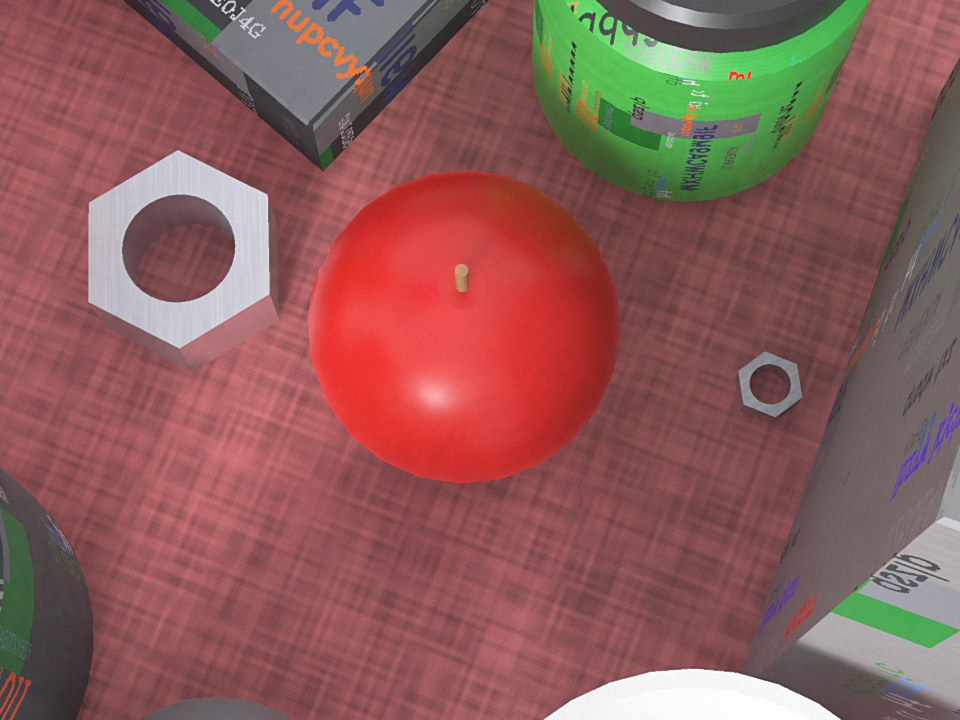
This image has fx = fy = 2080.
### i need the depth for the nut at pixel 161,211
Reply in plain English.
Approximately 45.4 cm.

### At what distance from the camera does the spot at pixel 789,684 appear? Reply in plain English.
It's about 39.6 cm away.

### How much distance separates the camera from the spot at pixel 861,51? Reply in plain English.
The depth is 47.6 cm.

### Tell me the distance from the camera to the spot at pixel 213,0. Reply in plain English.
Around 45.1 cm.

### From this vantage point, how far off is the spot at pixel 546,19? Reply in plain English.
It's 42.1 cm away.

